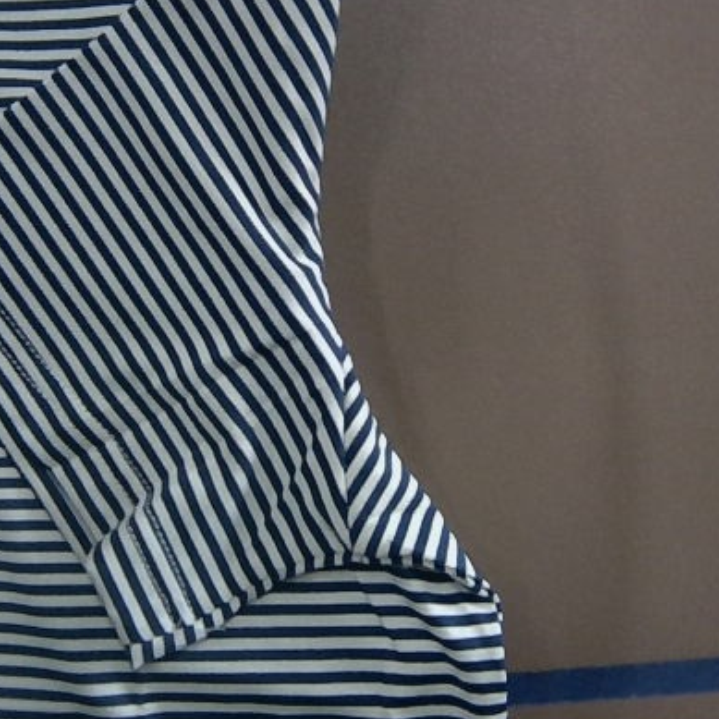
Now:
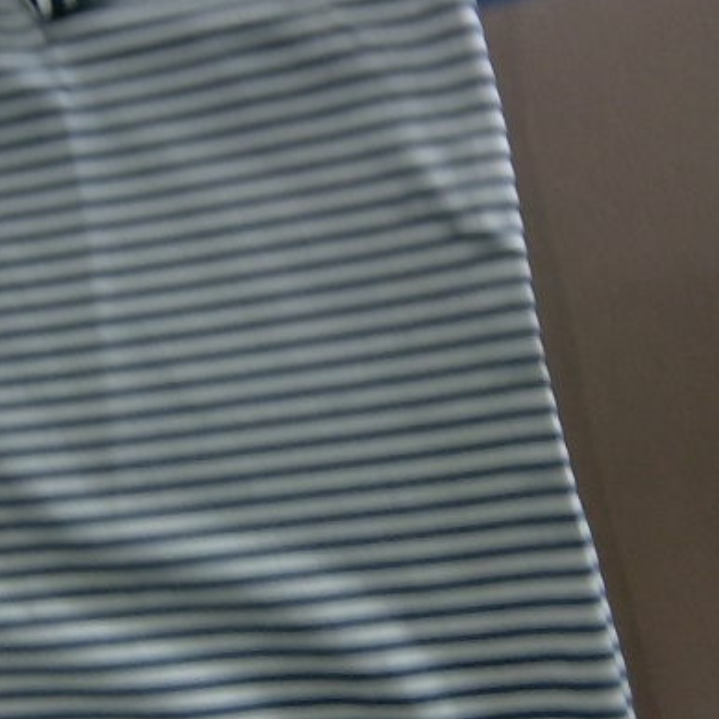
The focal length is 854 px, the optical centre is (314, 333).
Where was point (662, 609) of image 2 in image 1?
out of view
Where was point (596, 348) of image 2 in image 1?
out of view
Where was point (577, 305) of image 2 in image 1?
out of view
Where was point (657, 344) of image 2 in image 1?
out of view
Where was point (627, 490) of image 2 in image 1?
out of view
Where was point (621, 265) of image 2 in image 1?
out of view
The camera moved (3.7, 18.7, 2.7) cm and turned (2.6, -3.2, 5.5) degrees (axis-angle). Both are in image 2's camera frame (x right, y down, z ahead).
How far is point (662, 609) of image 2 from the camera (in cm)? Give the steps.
Same point in image 1: out of view, so can't triangulate
Depth by eye ~ 20.1 cm
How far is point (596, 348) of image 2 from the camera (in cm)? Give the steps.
Same point in image 1: out of view, so can't triangulate
Depth by eye ~ 20.7 cm
